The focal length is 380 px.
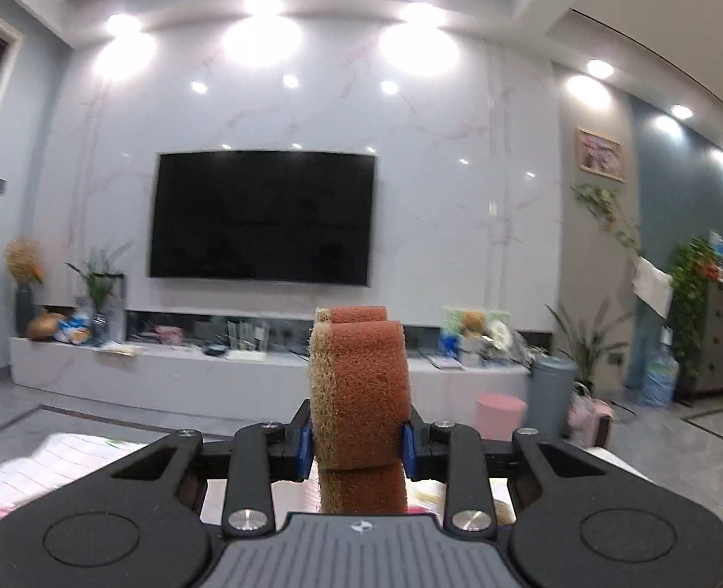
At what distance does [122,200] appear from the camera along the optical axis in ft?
6.171

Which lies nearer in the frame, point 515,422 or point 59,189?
point 515,422

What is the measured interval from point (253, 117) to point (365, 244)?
3.193 feet

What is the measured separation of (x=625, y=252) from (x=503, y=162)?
3.565 feet

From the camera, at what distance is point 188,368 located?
5.647 feet

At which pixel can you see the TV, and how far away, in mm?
(263, 217), 1859 mm

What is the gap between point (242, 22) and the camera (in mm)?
1874

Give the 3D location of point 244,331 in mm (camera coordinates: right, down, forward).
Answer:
(-613, 193, 1928)

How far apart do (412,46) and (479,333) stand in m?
1.761

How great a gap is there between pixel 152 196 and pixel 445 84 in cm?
178.2

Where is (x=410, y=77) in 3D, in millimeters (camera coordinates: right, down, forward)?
(285, -1279, 1981)

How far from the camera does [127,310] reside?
1.924m

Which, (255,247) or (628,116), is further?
(628,116)

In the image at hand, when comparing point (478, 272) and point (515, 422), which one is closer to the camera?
point (515, 422)

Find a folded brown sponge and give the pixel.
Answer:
[357, 381]

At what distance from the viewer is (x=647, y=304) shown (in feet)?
7.147

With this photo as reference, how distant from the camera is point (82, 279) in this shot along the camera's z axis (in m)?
1.885

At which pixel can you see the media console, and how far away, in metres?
(268, 376), 1.754 metres

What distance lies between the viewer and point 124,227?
1.892m

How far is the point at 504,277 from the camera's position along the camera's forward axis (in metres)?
2.090
